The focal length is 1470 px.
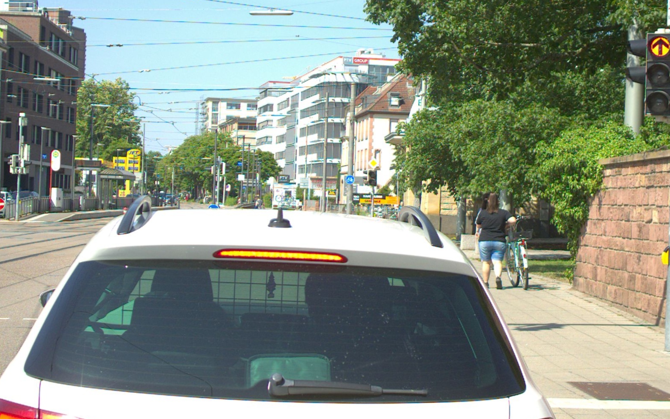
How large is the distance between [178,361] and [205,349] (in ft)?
0.33

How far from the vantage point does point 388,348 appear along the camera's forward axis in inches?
149

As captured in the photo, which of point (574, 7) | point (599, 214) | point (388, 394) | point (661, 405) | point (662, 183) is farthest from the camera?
point (574, 7)

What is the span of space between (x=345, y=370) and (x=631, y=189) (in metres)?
17.2

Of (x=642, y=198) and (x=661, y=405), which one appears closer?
(x=661, y=405)

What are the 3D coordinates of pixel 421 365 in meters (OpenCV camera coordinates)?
(0.22, 0.40, 3.82)

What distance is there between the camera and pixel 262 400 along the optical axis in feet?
12.2

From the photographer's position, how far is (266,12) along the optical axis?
57907mm

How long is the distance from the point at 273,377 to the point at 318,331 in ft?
0.56

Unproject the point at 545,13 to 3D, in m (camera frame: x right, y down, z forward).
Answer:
(4.07, -3.77, 28.54)

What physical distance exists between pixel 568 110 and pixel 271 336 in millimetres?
35142

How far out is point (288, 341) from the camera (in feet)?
12.4

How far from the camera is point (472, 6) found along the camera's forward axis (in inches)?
987

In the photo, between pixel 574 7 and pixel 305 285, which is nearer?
pixel 305 285

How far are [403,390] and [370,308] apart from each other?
237mm

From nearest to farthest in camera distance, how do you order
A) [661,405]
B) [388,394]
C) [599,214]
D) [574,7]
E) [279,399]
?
[279,399] < [388,394] < [661,405] < [599,214] < [574,7]

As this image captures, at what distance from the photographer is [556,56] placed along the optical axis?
33.1 metres

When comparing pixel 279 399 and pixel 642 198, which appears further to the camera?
pixel 642 198

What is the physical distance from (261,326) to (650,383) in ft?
29.1

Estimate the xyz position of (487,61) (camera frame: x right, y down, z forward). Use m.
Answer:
(3.03, -2.93, 29.29)

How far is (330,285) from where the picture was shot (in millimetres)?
3977

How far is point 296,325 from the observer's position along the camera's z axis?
148 inches

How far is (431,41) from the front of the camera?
2917cm
